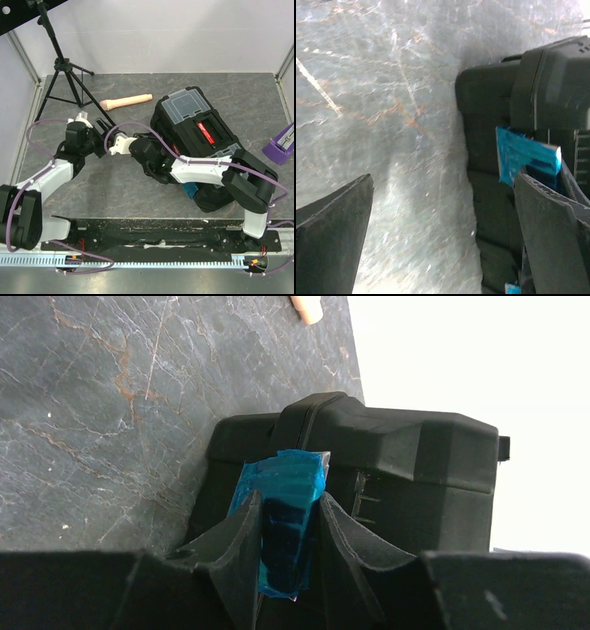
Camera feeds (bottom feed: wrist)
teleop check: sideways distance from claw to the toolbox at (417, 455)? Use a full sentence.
The sideways correction needed to align the end effector with the toolbox at (417, 455) is 2.6 inches to the right.
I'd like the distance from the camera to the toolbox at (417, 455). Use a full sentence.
The z-distance from the camera to the toolbox at (417, 455) is 6.3 inches.
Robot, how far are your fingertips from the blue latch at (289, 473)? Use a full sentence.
The blue latch at (289, 473) lies roughly 0.5 inches from the fingertips.
